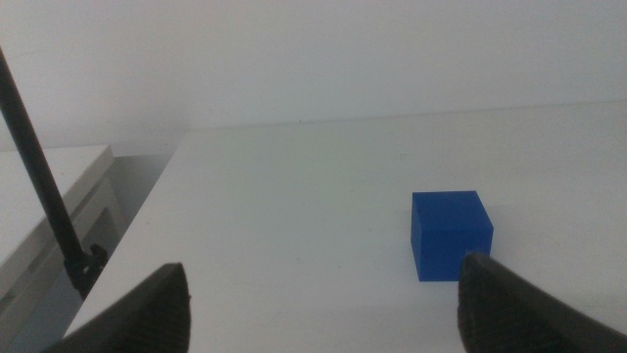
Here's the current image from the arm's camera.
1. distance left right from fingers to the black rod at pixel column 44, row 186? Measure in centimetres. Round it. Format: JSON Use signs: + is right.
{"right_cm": -26}
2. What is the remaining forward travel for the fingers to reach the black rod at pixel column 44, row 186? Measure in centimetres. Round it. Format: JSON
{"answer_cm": 29}
